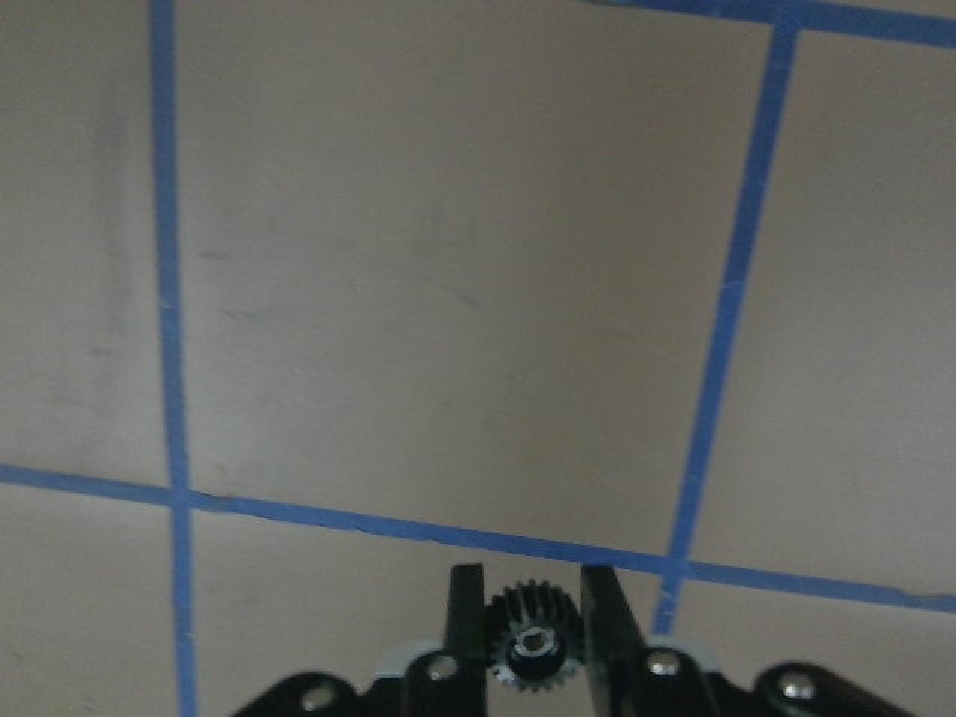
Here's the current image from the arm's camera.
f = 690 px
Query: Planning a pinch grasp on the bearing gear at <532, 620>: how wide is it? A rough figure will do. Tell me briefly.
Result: 17 mm
